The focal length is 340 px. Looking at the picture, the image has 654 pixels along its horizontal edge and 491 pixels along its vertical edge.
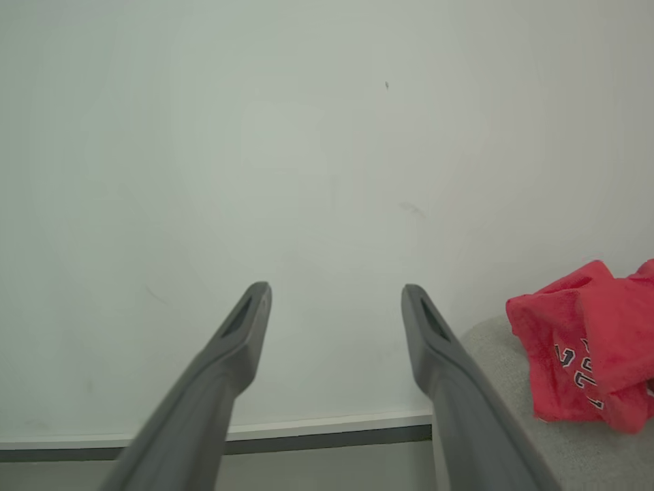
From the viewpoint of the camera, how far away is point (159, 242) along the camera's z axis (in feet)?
1.65

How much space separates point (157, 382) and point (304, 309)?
32.3cm

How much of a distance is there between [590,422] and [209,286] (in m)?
0.49

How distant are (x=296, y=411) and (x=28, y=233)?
20.77 inches

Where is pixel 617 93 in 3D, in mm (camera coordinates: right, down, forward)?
(348, -183, 384)

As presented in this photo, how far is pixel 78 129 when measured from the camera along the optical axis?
1.505 ft

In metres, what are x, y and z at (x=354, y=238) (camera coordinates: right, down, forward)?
(0.037, -0.010, 0.476)

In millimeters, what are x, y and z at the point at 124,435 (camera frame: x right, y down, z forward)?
(-414, 385, 641)

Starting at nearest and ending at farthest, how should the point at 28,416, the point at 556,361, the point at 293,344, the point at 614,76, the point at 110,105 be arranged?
the point at 556,361 < the point at 614,76 < the point at 110,105 < the point at 293,344 < the point at 28,416

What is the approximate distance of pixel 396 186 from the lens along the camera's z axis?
0.45m

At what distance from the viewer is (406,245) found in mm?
471

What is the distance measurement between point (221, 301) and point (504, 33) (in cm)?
52.1

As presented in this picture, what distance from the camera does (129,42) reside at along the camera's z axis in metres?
0.42

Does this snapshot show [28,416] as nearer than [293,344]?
No

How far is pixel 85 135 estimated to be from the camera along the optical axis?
46.0 centimetres

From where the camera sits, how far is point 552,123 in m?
0.40

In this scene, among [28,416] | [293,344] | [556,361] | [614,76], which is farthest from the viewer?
[28,416]

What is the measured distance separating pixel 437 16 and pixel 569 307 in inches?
13.50

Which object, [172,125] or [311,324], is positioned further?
[311,324]

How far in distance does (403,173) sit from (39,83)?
49.0 cm

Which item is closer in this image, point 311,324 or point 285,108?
point 285,108

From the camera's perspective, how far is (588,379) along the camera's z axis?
0.20 m

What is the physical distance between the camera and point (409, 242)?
47.0 centimetres
